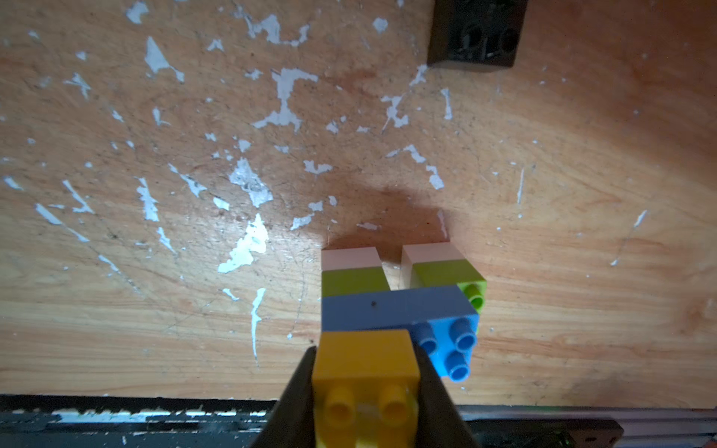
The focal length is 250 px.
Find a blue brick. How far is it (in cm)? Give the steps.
Position in the image: (434, 311)
Edges: (353, 294), (475, 341)
Apparent size = sqrt((475 - 353)^2 + (341 - 294)^2) = 131 px
True size: about 4.9 cm
Depth = focal length * true size / apparent size = 250 * 4.9 / 131 = 9.4 cm
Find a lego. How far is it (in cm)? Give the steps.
Position in the image: (367, 375)
Edges: (312, 388), (418, 388)
Apparent size = 418 - 312 = 106 px
True size: about 3.0 cm
Depth = focal length * true size / apparent size = 250 * 3.0 / 106 = 7.1 cm
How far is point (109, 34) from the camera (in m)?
0.09
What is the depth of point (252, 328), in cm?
14.6
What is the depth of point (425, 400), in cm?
6.9
